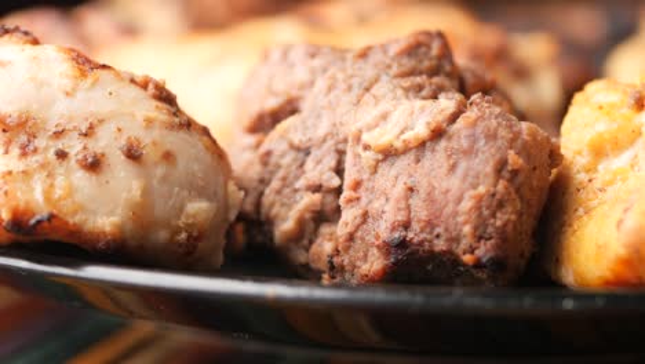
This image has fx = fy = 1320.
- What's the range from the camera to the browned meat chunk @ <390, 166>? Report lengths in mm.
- approximately 211mm
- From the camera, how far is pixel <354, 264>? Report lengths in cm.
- approximately 21.4cm
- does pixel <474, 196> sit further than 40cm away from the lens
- nope
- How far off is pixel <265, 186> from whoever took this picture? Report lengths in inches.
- approximately 9.5in
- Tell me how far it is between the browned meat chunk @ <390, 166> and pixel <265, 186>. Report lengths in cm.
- approximately 3.7cm
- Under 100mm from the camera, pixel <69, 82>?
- nope
